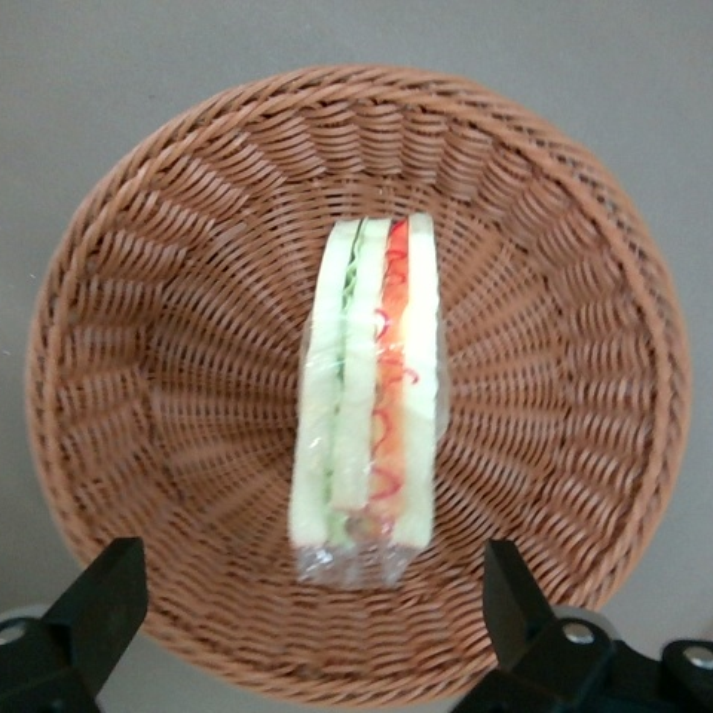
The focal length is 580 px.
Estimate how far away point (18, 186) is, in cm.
28.8
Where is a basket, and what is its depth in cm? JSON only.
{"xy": [174, 303], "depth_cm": 28.8}
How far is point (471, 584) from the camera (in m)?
0.303
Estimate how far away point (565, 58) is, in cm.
28.0
